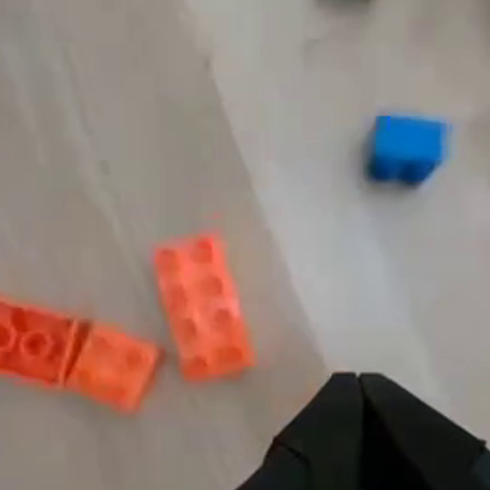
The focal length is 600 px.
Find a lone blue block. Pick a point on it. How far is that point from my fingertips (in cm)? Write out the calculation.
Where the fingertips would meet: pixel (364, 391), depth ≈ 10.9 cm
Lone blue block: pixel (408, 146), depth ≈ 26.6 cm
Ahead = object depth - fingertip depth = 26.6 - 10.9 = 15.7 cm
Right of the fingertips ≈ 3.5 cm
Down from the fingertips ≈ -8.2 cm
Total distance = √(ahead² + right² + down²) = √(15.7² + 3.5² + (-8.2)²) = 18.1 cm
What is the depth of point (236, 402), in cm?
28.2
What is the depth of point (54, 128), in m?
0.287
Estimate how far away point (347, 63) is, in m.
0.298
